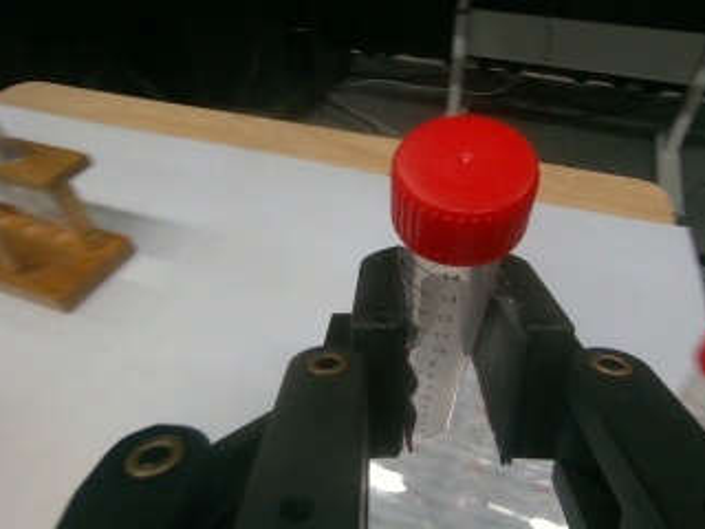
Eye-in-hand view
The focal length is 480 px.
Query: Set the gripper width for the red cap at column 463, row 170: how wide is it?
Result: about 1.7 cm
